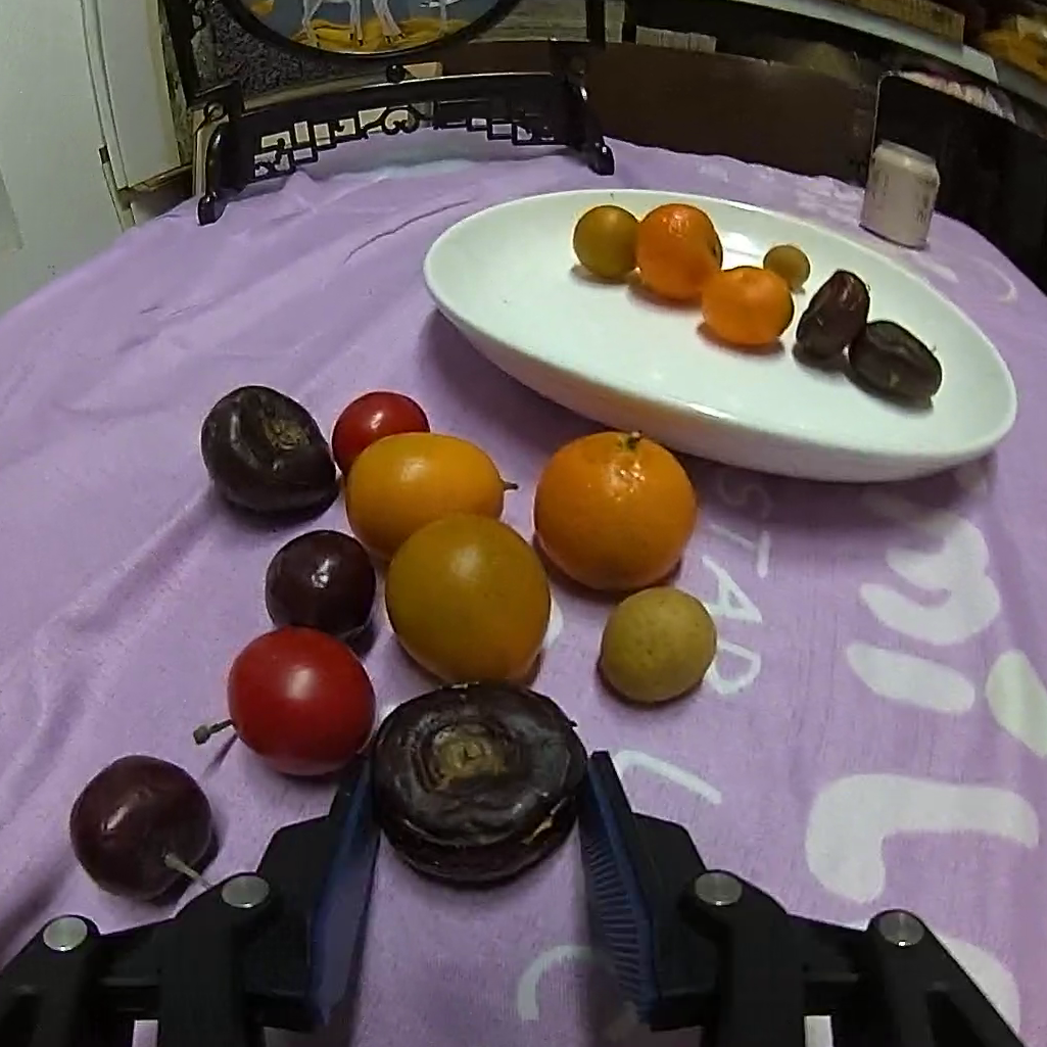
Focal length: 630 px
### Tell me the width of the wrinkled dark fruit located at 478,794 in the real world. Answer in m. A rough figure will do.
about 0.04 m

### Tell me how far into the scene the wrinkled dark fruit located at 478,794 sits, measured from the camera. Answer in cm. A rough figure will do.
about 11 cm

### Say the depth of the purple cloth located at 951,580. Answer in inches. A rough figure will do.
about 6 in

